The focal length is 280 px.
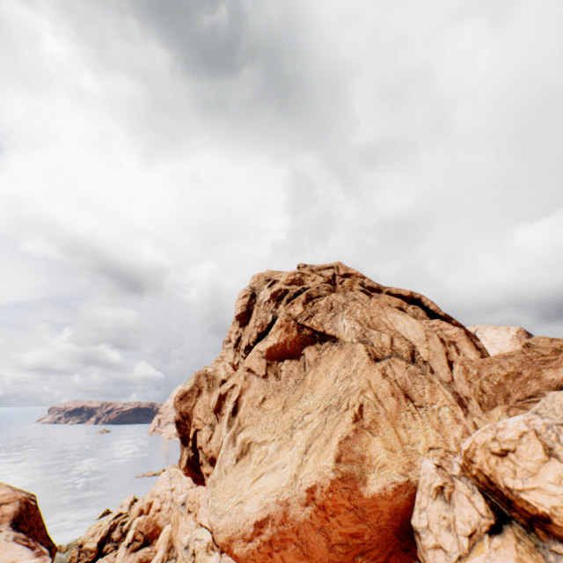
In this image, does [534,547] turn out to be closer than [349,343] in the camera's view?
Yes

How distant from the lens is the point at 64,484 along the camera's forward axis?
244 ft

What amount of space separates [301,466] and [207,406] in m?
13.4

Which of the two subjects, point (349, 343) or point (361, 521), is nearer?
point (361, 521)

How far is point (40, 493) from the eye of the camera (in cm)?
6719

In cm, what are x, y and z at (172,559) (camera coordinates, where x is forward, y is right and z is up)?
(3606, -1392, -3567)

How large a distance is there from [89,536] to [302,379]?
45099 mm

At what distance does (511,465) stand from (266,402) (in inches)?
570

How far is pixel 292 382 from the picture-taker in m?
22.6

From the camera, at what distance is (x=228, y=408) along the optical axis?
71.2 ft

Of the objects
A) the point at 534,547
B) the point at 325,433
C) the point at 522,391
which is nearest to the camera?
the point at 534,547

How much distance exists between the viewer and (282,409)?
2038cm

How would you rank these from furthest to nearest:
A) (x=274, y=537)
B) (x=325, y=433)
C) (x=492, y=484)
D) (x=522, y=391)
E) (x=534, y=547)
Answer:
(x=522, y=391), (x=325, y=433), (x=274, y=537), (x=492, y=484), (x=534, y=547)

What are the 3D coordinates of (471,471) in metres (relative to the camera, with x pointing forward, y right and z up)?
(13.63, 9.18, -9.18)

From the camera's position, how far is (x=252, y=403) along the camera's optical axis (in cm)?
2139

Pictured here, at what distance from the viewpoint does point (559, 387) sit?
16875mm

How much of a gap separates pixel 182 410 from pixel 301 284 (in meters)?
24.6

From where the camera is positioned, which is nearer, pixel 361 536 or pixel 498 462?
pixel 498 462

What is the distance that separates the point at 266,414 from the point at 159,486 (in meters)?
40.2

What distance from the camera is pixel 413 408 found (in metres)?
18.4

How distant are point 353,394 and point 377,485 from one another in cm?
501

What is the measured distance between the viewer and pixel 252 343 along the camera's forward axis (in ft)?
87.6

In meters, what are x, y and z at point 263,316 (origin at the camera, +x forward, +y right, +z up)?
(26.88, -1.72, -3.32)
